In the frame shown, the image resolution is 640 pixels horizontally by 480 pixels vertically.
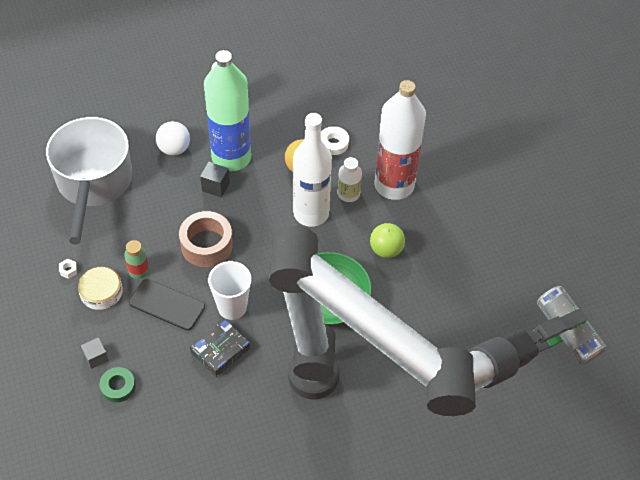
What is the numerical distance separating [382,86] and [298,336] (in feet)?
2.710

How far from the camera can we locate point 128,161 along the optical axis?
7.190 ft

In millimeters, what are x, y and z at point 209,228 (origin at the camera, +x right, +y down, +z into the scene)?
(-232, -24, 2165)

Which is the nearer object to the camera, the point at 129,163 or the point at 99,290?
the point at 99,290

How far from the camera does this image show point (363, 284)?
2.067 metres

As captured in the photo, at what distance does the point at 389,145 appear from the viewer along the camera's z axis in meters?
2.090

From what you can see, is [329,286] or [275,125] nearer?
[329,286]

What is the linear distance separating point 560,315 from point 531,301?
334 mm

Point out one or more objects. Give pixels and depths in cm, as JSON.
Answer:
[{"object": "cup", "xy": [230, 285], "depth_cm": 205.5}, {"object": "phone", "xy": [167, 304], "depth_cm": 206.0}]

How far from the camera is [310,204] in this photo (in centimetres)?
211.9

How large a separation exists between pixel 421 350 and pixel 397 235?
0.559 meters

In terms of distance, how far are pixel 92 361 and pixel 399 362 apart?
0.677m

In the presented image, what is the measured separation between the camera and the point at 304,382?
6.364 feet

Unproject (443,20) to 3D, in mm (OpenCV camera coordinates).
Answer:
(305, -541, 2541)

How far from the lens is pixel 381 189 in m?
2.220

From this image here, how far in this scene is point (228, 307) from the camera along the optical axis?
2.000 meters

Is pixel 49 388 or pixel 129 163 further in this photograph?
pixel 129 163

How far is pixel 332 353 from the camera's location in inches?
74.02
